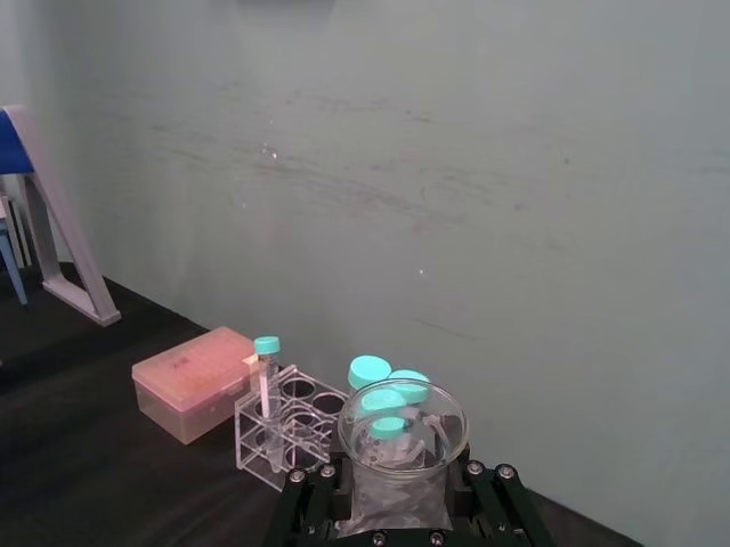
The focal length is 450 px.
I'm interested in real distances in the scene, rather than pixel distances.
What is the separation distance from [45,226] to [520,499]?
742 millimetres

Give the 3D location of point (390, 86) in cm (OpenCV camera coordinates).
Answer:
(4.0, -28.5, 67.7)

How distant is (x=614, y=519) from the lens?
685 mm

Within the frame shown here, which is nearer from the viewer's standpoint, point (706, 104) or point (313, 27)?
point (706, 104)

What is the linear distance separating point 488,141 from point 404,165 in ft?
0.449

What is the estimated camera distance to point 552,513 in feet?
1.292

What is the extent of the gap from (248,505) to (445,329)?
448 millimetres

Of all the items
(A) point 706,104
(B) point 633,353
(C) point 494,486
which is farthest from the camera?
(B) point 633,353

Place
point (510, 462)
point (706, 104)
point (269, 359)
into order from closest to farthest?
1. point (269, 359)
2. point (706, 104)
3. point (510, 462)

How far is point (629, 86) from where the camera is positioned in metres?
0.519

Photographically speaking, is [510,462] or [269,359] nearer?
[269,359]

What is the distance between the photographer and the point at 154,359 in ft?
1.520

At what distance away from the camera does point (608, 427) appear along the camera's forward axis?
0.648 meters

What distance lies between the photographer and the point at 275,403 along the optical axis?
39.3cm

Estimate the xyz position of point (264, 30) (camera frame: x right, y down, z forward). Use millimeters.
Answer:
(-173, -423, 771)

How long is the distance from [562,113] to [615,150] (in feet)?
0.260

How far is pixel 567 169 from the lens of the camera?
1.904ft

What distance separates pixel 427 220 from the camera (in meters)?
0.710

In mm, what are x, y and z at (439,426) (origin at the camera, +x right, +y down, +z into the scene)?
(26, 52, 152)

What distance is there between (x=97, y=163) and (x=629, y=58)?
1212 millimetres

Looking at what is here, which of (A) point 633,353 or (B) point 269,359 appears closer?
(B) point 269,359

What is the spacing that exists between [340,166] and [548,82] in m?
0.346

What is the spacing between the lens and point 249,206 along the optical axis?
3.002ft
